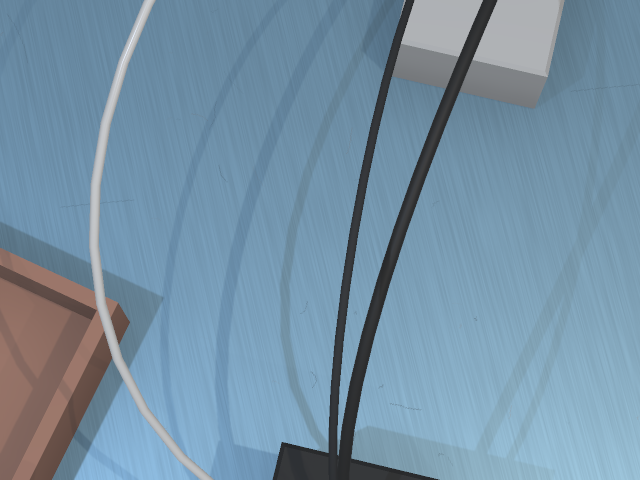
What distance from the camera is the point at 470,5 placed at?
0.871 meters

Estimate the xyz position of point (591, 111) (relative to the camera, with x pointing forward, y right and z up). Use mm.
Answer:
(920, 143, 68)

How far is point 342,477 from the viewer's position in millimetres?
708

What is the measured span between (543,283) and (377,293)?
0.250 meters

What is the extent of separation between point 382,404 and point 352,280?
2.59 inches

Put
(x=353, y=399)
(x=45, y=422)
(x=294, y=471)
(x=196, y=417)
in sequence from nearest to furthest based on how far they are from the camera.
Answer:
(x=353, y=399) < (x=294, y=471) < (x=45, y=422) < (x=196, y=417)

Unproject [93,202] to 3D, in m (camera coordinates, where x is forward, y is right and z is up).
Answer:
(0.681, -0.088, 0.015)

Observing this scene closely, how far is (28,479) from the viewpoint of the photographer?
822 millimetres

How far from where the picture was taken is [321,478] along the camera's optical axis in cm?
77.0

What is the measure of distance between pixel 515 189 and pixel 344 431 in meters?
0.257

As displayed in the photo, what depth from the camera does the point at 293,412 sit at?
0.885 metres

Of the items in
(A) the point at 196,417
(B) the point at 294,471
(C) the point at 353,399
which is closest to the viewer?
(C) the point at 353,399

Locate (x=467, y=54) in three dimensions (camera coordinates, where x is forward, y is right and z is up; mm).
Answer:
(665, 56, 70)

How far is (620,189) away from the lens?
91.1cm

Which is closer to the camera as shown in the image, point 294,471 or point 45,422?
point 294,471

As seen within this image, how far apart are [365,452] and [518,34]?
222 millimetres

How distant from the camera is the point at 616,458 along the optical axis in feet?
2.889

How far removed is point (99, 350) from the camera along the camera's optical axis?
2.784 ft

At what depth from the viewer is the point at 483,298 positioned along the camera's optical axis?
0.898 metres

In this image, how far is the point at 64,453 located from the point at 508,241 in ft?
0.823

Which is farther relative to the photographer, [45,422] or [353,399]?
[45,422]

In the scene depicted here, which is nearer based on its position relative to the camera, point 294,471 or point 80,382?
point 294,471

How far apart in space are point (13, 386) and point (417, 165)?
0.311 metres
